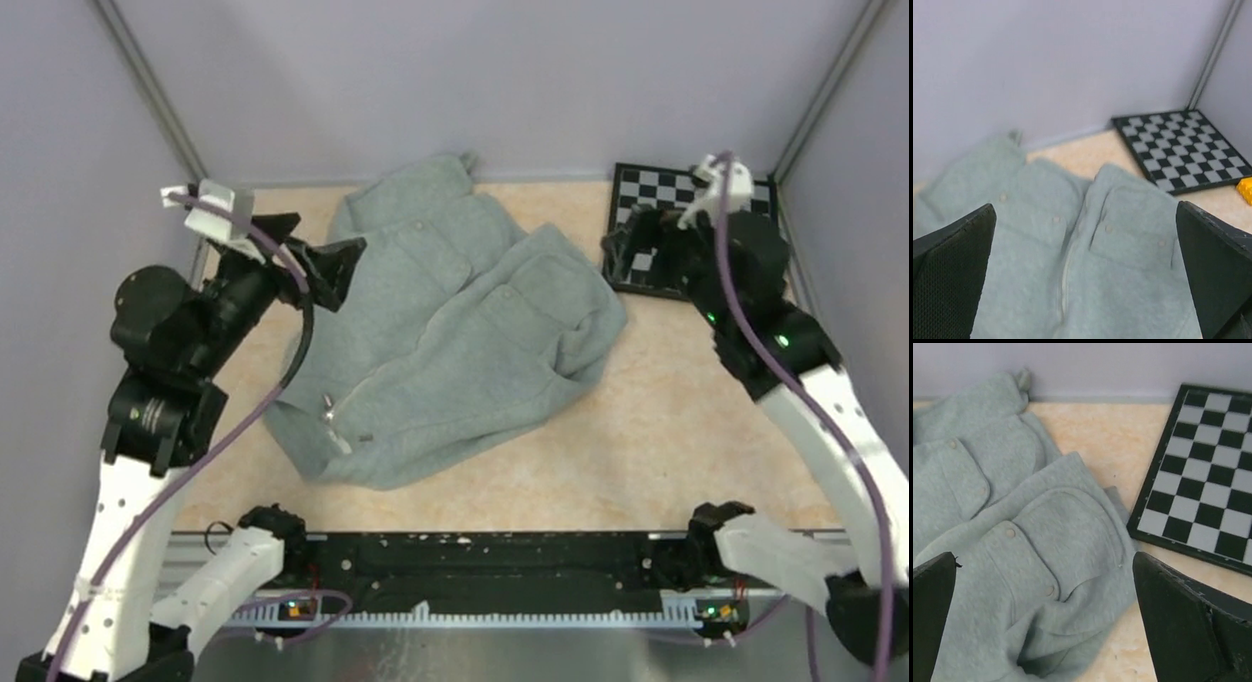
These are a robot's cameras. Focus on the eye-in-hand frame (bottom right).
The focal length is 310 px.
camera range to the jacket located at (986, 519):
19.0 in
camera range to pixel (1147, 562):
5.1 in
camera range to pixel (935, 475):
21.7 in
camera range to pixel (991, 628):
16.1 in
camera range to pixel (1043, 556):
17.6 in
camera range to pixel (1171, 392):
23.5 in
